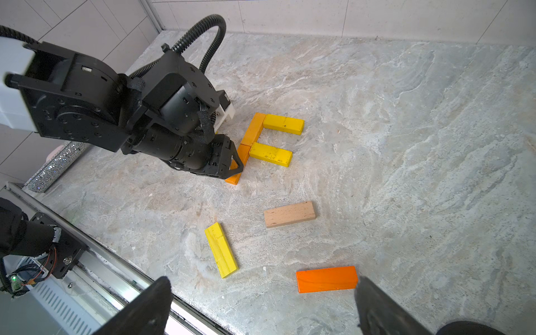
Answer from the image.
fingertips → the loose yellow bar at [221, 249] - 25.9 cm
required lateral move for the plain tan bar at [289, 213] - right
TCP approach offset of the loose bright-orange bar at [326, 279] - 13.1 cm
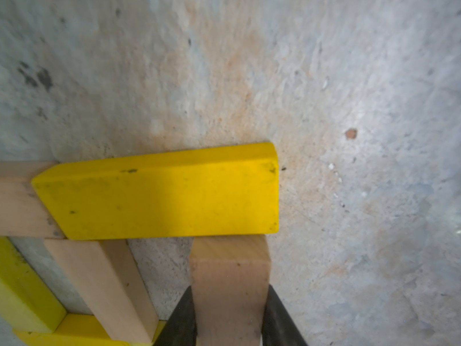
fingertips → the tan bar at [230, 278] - 2.7 cm
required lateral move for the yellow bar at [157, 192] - left
